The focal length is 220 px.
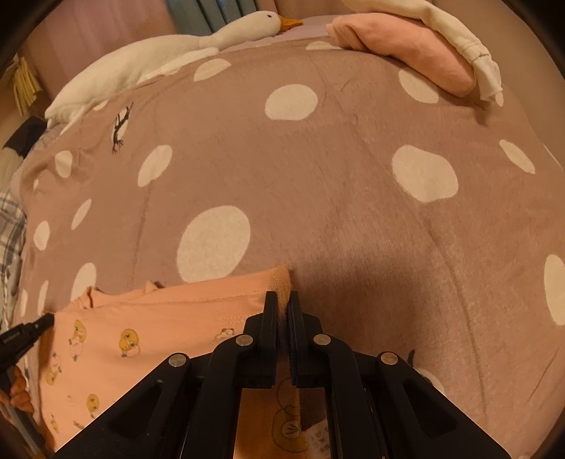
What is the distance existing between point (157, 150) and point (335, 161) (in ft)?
0.82

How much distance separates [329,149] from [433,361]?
18.9 centimetres

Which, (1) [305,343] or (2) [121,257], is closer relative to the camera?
(1) [305,343]

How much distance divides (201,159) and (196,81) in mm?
178

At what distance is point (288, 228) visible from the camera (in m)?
0.16

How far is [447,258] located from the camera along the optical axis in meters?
0.12

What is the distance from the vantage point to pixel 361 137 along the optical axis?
0.19 meters

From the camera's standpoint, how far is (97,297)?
0.538 feet

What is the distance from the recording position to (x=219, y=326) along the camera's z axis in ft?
0.40

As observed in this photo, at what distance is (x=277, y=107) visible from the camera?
23.2cm

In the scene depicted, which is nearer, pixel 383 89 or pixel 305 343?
pixel 305 343

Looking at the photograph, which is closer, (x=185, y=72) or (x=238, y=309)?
(x=238, y=309)

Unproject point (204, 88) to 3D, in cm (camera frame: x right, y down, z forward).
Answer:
(-11.7, -23.5, 25.6)

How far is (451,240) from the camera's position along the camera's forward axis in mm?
121

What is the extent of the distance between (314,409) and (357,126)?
0.24 meters

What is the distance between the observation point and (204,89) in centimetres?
25.5

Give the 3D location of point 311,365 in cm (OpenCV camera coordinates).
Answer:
(1.1, 4.5, 7.1)

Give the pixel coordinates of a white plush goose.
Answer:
[169,49]
